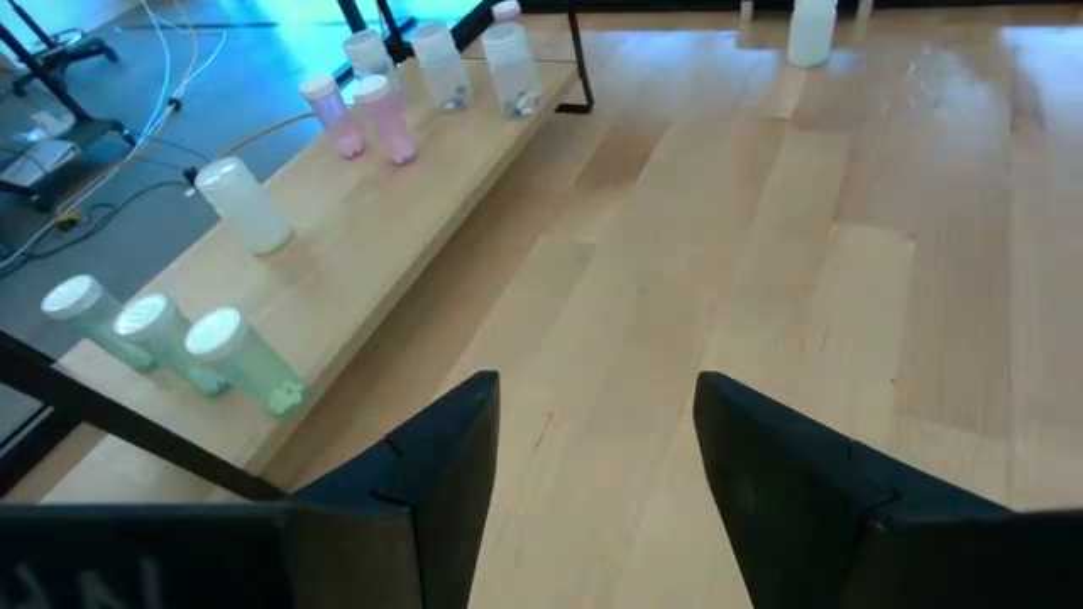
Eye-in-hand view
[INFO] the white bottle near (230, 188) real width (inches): 1.4
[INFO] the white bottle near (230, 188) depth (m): 0.354
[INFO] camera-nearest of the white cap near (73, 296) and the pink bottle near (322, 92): white cap
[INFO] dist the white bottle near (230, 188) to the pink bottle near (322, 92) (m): 0.103
